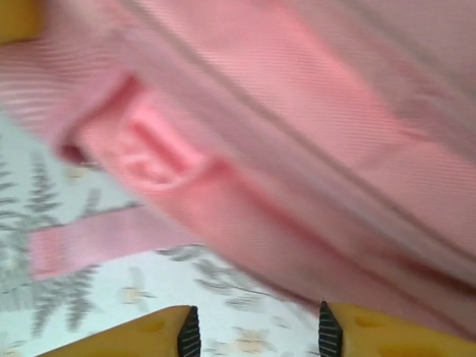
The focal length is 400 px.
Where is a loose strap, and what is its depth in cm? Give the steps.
Location: (99, 238)
Endpoints: (106, 211), (116, 258)
Span in the image = sqrt((116 - 106)^2 + (258 - 211)^2) = 48 px
Physical span: about 2.5 cm
Distance = focal length * physical span / span in the image = 400 * 2.5 / 48 = 20.8 cm
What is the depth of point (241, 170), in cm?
12.9
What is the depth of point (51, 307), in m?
0.20
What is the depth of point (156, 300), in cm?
19.4
